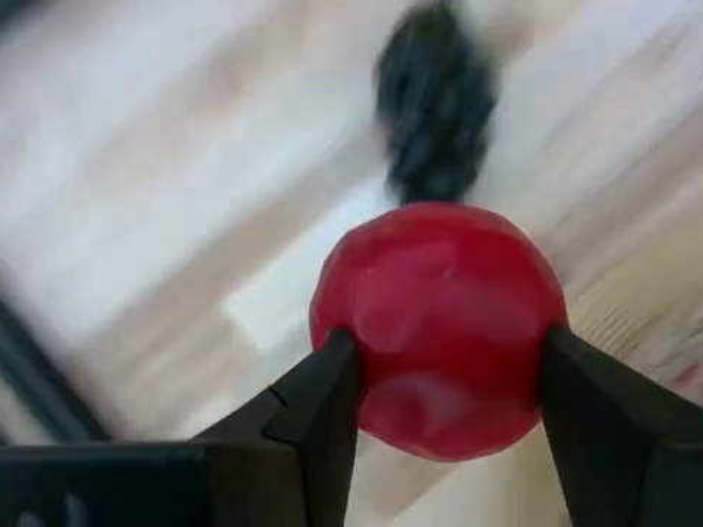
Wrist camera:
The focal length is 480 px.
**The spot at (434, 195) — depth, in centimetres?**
26.4 cm

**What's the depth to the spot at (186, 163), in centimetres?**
31.7 cm

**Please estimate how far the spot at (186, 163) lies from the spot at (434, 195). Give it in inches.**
6.4 in

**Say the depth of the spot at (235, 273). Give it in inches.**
12.3 in

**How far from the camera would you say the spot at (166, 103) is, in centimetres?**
32.0 cm

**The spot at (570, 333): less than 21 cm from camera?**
Yes

